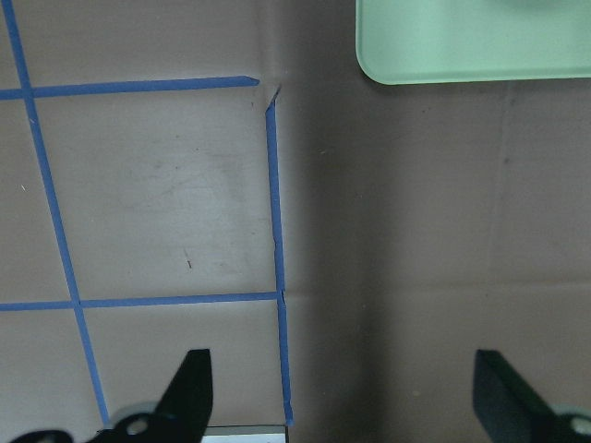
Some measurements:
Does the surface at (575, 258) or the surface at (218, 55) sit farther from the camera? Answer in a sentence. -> The surface at (575, 258) is the farther one.
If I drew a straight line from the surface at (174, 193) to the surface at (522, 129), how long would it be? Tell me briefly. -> Estimated: 0.369 m.
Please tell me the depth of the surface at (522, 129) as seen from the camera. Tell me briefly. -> Depth: 0.438 m.
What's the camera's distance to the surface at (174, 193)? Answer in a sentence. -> The camera is 0.457 m from the surface at (174, 193).
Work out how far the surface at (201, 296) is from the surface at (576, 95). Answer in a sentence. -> They're about 0.452 m apart.
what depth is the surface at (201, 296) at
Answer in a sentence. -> The surface at (201, 296) sits about 0.497 m away.
